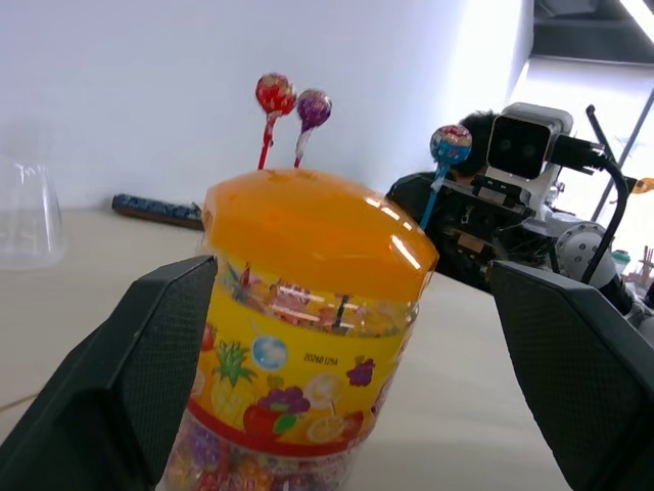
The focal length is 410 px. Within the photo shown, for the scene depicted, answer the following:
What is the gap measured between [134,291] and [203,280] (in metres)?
0.020

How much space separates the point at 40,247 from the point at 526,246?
0.479 meters

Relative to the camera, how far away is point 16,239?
43.0cm

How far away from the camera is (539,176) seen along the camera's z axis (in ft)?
0.884

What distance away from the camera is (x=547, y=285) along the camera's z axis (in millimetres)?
76

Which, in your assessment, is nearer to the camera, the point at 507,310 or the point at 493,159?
the point at 507,310

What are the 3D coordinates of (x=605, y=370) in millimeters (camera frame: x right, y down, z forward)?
(43, 19, 61)

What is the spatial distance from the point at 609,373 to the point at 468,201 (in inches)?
9.72

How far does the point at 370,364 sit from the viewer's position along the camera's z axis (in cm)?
18.0

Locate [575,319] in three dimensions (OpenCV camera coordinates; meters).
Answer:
(0.043, 0.013, 0.069)

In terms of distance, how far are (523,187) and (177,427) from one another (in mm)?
272

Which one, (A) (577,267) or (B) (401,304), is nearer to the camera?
(B) (401,304)

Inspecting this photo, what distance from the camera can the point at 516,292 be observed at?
87 mm

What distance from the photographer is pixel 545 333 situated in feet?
0.248

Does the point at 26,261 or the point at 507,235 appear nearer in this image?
the point at 507,235

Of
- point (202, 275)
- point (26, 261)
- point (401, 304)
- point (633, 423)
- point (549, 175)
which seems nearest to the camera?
point (633, 423)

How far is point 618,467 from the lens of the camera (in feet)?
0.198

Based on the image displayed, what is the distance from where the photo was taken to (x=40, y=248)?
1.415ft

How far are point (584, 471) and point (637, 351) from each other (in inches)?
0.86

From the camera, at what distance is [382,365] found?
0.185 meters

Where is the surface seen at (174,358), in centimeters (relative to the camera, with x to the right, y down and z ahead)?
(-2.8, 2.0, 7.3)

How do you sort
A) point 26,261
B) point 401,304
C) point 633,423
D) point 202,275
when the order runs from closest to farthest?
point 633,423, point 202,275, point 401,304, point 26,261
